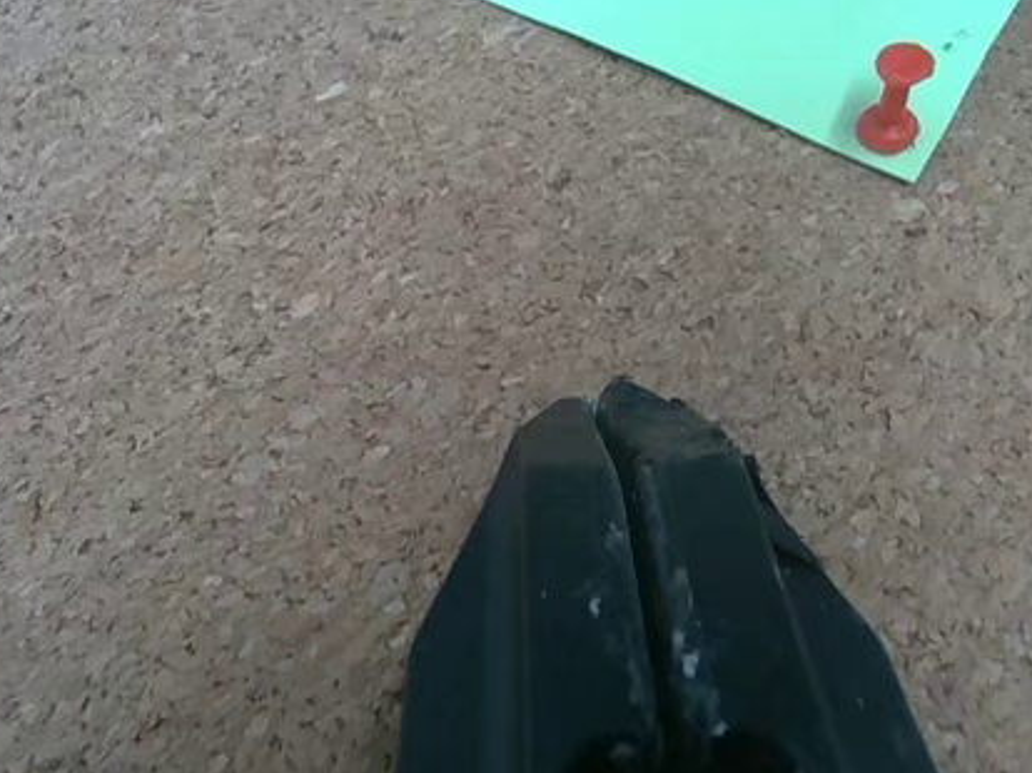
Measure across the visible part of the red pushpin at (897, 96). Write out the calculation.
Real size: about 1.5 cm
Endpoints: (879, 153), (914, 44)
Size in the image = sqrt((914 - 879)^2 + (153 - 44)^2) = 114 px
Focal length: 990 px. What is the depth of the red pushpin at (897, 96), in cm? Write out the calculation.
Depth = focal length * real size / size in the image = 990 * 1.5 / 114 = 13.0 cm
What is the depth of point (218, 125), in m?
0.132
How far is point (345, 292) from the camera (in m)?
0.117
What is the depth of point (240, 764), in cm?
8.9
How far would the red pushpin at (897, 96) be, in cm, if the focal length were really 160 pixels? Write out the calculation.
Depth = focal length * real size / size in the image = 160 * 1.5 / 114 = 2.1 cm
